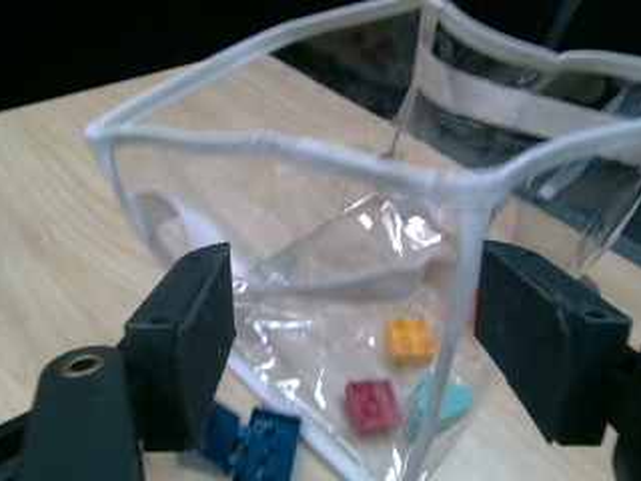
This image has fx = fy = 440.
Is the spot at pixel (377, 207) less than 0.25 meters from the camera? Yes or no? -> no
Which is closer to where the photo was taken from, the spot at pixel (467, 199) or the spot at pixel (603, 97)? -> The spot at pixel (467, 199) sits closer.
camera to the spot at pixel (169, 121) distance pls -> The depth is 0.499 meters.
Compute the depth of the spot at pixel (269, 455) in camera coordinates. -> I'd estimate 0.254 meters.
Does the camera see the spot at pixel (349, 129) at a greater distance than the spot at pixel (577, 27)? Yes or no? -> no
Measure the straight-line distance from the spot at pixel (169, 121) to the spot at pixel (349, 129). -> It's about 0.215 meters.
